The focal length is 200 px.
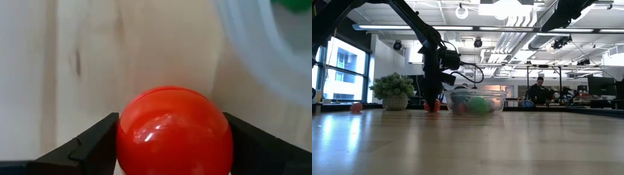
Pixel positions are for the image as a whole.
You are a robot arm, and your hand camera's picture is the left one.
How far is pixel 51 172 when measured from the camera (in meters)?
0.044

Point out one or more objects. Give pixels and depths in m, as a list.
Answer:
- red ball (174, 141): 0.077 m

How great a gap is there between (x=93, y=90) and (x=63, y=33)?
3.4cm

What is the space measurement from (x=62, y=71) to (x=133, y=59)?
0.131 ft

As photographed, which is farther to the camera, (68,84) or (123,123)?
(68,84)

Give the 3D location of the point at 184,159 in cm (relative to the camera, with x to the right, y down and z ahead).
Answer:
(1.1, 2.8, 7.6)

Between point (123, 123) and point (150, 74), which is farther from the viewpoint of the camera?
point (150, 74)

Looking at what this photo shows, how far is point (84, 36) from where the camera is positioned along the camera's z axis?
102mm

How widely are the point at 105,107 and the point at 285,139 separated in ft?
0.363

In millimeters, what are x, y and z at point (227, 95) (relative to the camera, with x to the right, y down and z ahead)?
(41, 5, 111)

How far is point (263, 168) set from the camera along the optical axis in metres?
0.069

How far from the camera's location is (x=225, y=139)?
0.081 meters

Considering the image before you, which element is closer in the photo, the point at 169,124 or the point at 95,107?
the point at 169,124

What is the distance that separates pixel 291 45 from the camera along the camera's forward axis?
0.102 metres

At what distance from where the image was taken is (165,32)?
0.334 feet

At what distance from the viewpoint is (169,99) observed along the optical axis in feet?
0.275

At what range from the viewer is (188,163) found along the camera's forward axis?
0.249ft

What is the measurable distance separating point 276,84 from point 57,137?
131mm
